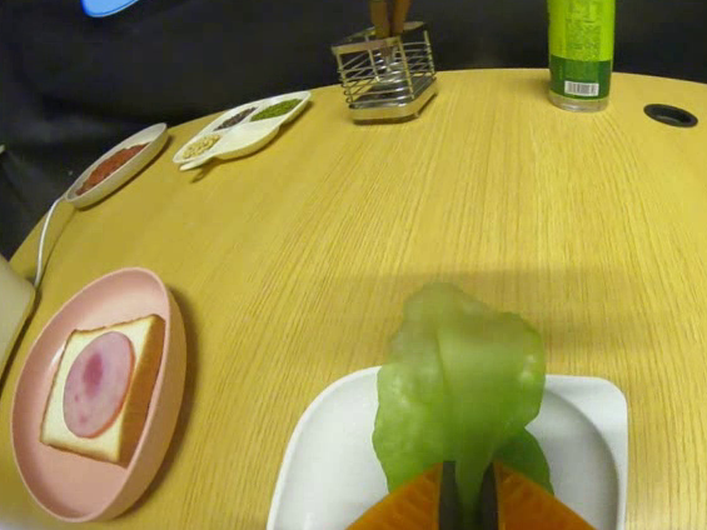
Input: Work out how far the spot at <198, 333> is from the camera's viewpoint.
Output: 25.6 cm or so.
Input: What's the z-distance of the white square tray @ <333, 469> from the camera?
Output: 15.7 cm, roughly.
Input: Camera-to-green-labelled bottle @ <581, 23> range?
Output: Approximately 25.8 cm.
